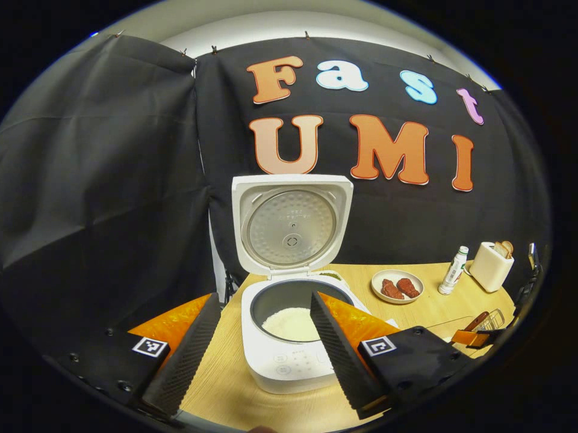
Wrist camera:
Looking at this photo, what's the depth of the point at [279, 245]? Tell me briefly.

Around 0.399 m.

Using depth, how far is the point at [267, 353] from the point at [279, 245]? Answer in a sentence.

The distance is about 0.246 m.

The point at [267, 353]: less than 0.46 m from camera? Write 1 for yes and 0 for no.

1

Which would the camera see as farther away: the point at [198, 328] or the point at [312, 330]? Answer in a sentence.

The point at [312, 330] is further away.

